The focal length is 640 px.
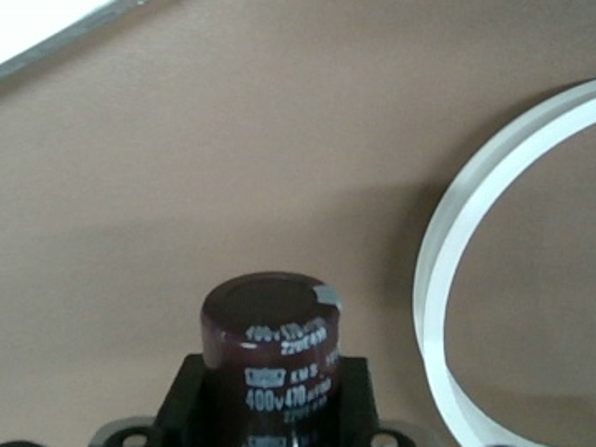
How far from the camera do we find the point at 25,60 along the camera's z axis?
19.7 cm

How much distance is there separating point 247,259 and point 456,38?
106mm

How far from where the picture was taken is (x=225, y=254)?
0.236 m

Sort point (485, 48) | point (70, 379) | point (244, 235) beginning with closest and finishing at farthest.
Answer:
point (485, 48), point (244, 235), point (70, 379)

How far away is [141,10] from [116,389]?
0.479 ft

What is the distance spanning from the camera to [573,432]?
10.10 inches

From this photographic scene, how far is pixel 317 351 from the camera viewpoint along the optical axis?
13.1 cm

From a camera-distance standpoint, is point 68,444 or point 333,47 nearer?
point 333,47

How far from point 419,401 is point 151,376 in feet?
0.344

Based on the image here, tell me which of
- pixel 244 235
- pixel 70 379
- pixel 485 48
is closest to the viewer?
pixel 485 48

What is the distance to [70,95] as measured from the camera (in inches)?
8.54

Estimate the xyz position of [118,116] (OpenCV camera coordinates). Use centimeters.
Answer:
(-6.1, -3.7, 21.9)

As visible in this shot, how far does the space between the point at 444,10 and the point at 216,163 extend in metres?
0.092

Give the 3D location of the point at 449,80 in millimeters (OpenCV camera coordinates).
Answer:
(50, -48, 209)

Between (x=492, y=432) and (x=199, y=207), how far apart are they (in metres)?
0.141

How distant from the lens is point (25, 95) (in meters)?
0.218

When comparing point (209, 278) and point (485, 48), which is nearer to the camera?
point (485, 48)

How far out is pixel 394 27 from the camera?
204mm

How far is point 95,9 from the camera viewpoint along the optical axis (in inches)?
6.65

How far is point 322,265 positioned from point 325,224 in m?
0.016

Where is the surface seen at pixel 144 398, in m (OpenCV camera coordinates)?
(-0.060, 0.068, 0.260)

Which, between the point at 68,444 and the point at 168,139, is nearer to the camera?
the point at 168,139

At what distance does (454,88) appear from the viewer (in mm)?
210
